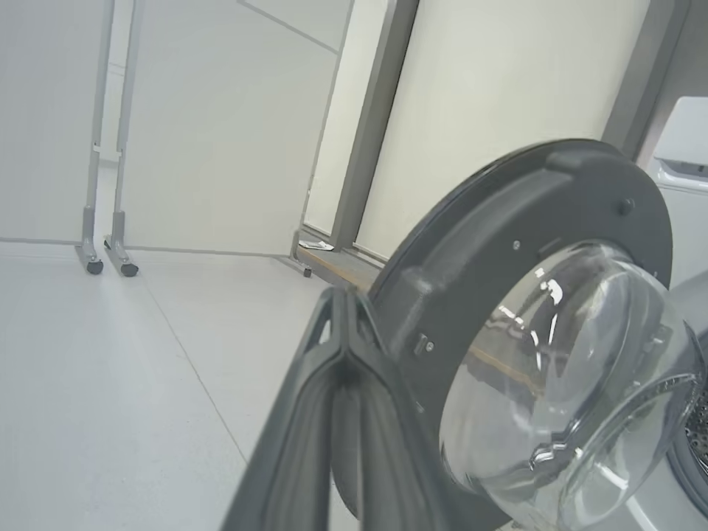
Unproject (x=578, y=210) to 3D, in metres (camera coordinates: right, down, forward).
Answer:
(0.178, -0.043, 0.285)

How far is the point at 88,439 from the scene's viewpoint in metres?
0.73

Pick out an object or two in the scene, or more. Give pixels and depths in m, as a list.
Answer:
- door (512, 243): 0.257 m

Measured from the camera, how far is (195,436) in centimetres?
79.8

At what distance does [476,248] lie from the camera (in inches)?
9.76

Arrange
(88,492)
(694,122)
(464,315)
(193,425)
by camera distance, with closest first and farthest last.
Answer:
(464,315), (694,122), (88,492), (193,425)

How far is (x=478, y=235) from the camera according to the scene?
9.93 inches

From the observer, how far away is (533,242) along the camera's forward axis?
0.27 meters

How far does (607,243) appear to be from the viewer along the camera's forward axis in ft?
0.99

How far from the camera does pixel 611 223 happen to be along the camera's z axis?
304 millimetres

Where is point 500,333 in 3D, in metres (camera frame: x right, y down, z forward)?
(0.105, 0.050, 0.262)

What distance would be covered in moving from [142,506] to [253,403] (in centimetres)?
33.7

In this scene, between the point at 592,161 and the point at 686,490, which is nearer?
the point at 592,161

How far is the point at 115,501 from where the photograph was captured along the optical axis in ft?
2.05

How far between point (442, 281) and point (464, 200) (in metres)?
0.06

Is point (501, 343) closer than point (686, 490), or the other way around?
point (501, 343)

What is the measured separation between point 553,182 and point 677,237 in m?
0.33

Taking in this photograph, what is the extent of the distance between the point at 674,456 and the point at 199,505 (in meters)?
0.76
